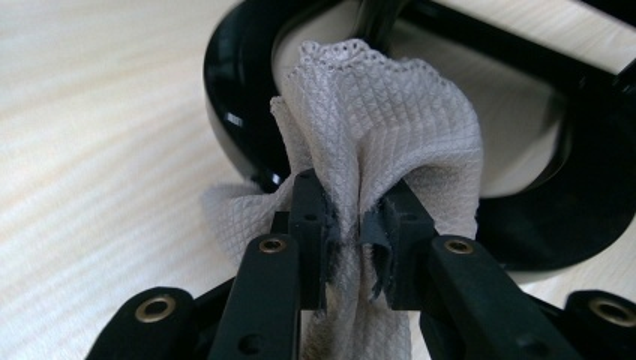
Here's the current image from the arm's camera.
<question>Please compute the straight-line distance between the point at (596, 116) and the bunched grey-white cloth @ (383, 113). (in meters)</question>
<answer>Around 0.192m.</answer>
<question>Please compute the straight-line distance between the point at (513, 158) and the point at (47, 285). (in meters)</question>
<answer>Around 0.231m.</answer>
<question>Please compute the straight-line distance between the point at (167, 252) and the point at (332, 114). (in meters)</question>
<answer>Around 0.088m.</answer>
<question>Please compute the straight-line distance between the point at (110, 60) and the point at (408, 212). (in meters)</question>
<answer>Around 0.199m.</answer>
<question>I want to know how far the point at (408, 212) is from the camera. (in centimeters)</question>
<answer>Around 8.1cm.</answer>
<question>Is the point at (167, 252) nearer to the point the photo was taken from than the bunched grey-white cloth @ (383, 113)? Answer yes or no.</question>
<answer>No.</answer>
